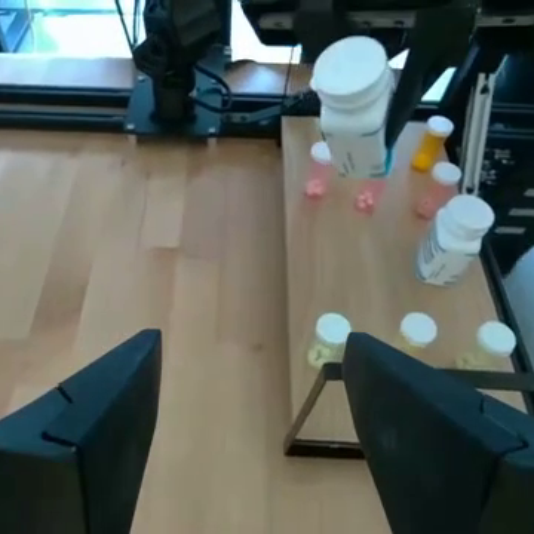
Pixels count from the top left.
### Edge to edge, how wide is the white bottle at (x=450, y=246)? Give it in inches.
1.8 inches.

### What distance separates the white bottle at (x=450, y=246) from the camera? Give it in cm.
42.0 centimetres.

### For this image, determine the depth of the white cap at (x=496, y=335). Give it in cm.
37.3 centimetres.

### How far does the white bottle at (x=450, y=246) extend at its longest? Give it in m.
0.091 metres.

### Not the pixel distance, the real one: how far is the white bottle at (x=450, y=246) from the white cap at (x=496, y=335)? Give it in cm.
8.7 centimetres.

